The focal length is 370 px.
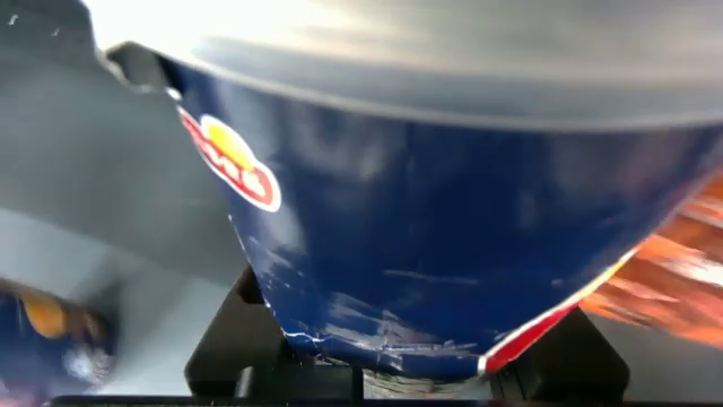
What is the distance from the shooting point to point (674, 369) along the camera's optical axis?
279mm

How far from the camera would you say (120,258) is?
31.0cm

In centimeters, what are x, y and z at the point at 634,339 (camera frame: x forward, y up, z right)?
(29.1, -10.9, 22.2)

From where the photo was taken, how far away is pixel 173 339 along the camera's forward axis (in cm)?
28.7

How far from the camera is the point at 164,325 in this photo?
0.293 meters

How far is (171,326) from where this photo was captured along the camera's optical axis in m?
0.292

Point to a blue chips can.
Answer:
[452,226]

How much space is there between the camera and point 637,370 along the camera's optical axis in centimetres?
27.7

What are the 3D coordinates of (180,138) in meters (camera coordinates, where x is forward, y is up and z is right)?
(0.356, 0.063, -0.171)

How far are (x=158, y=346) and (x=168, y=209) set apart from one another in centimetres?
11.9

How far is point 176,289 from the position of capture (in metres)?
0.308

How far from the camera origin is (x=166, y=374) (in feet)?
0.891
